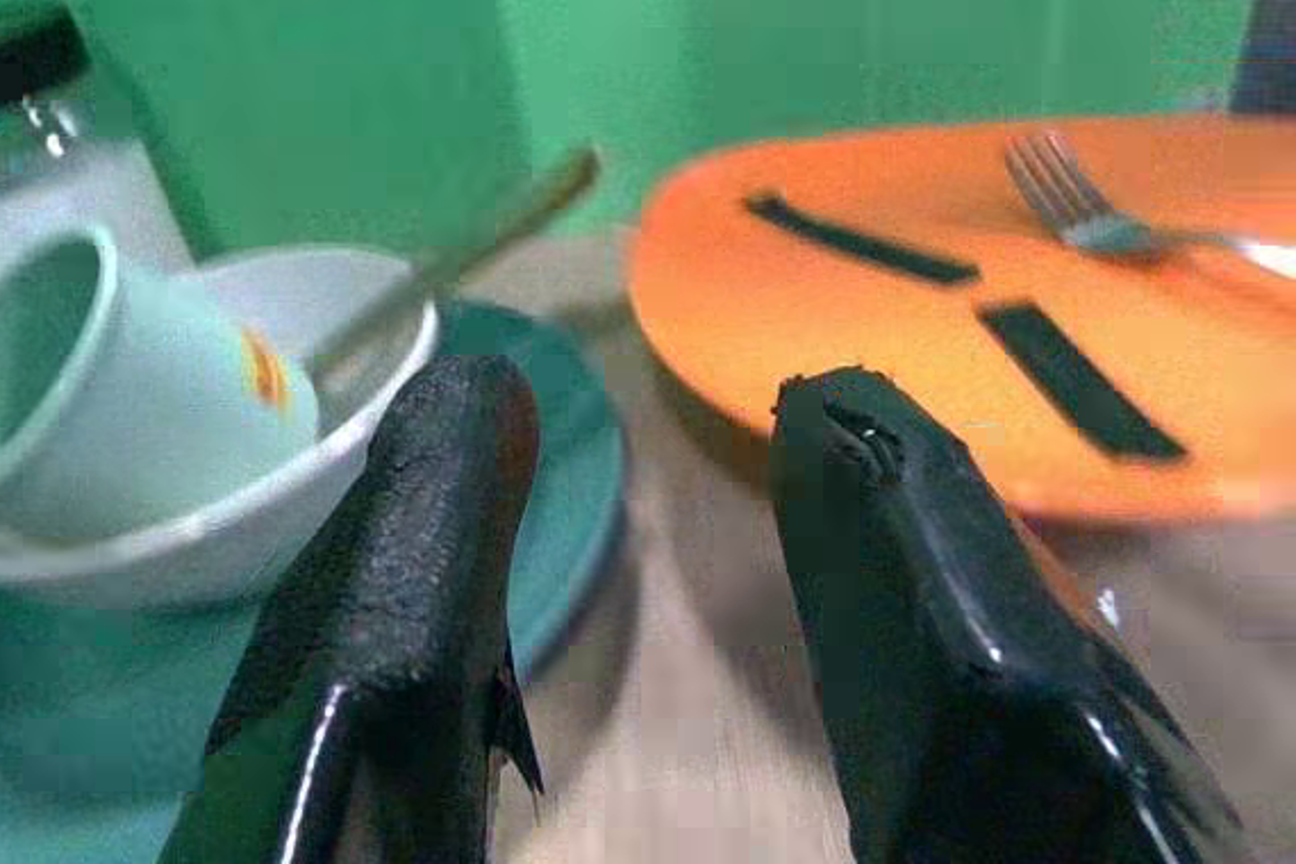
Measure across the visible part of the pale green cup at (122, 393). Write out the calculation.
True span ≈ 6.4 cm
Edge pixels: (26, 535), (190, 294)
Span in the image = √((190 − 26)² + (535 − 294)²) = 292 px
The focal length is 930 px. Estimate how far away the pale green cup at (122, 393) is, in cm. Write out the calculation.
Distance = focal length × true span ÷ span in the image = 930 × 6.4 ÷ 292 = 20.4 cm
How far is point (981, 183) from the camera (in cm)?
32.0
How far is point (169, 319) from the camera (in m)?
0.215
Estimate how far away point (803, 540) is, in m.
0.090
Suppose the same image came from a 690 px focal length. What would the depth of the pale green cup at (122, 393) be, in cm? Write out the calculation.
Distance = focal length × true span ÷ span in the image = 690 × 6.4 ÷ 292 = 15.1 cm
